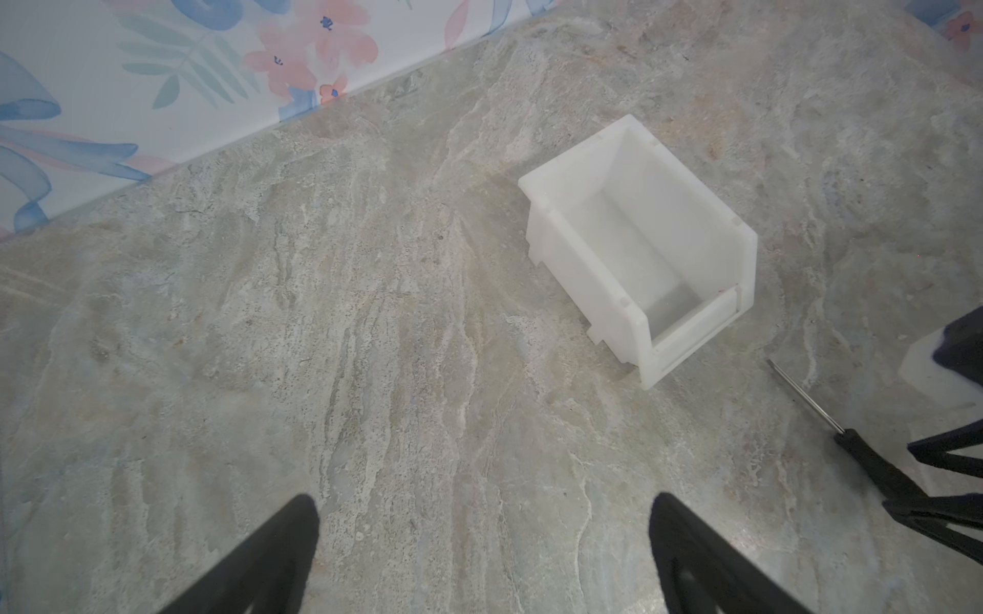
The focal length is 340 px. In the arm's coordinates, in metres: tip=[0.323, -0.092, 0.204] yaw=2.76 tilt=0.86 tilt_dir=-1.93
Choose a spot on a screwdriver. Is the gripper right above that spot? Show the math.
Screwdriver: pixel (872, 462)
Going straight down, the gripper lands at: (494, 475)
Offset right in the picture ≈ 0.286 m
Offset up in the picture ≈ 0.008 m
Picture right, in the arm's axes = (cos(yaw), sin(yaw)) = (cos(2.76), sin(2.76)) = (-0.928, 0.372)
Picture up, in the arm's axes = (-sin(yaw), cos(yaw)) = (-0.372, -0.928)
Move = offset right · picture right + offset up · picture up = 0.286 · (-0.928, 0.372) + 0.008 · (-0.372, -0.928) = (-0.268, 0.099) m
New position = tip + move = (0.323, -0.092) + (-0.268, 0.099) = (0.055, 0.007) m
Distance to move = √((-0.268)² + 0.099²) = 0.286 m
Lined up (within 0.02 m)? 0.286 ≥ 0.02, so no
